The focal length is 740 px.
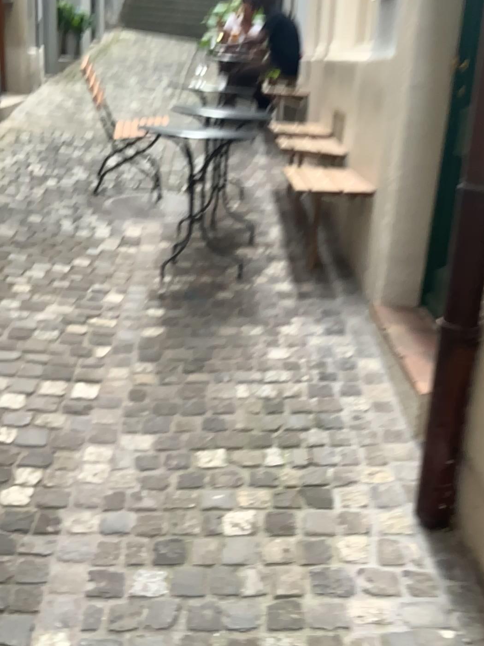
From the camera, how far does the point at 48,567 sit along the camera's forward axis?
2.00m

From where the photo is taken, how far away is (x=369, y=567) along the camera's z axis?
79.5 inches

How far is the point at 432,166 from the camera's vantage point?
3257mm

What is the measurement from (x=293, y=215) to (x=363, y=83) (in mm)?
904

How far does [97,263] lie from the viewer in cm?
403

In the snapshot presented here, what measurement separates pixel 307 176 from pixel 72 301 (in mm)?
1332

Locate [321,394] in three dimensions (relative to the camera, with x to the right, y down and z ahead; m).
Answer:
(0.30, 0.27, 2.81)

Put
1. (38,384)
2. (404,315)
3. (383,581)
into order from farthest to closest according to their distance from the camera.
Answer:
(404,315), (38,384), (383,581)

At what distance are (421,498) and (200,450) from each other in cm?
75

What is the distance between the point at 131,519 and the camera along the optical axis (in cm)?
219

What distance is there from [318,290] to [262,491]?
1629 millimetres

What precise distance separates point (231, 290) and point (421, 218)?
1018 millimetres

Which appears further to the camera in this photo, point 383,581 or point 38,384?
point 38,384

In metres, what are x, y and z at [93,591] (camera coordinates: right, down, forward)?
(-0.38, 0.69, 1.93)

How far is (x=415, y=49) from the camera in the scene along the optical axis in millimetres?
3119

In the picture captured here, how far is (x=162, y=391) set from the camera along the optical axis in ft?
9.34

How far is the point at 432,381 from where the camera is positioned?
82.2 inches

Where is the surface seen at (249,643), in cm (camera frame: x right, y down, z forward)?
(2, 77, 178)

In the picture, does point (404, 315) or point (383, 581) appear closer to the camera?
point (383, 581)

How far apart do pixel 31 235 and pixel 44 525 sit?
251 centimetres

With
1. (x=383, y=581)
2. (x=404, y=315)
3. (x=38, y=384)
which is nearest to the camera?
(x=383, y=581)

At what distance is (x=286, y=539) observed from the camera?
2109 mm
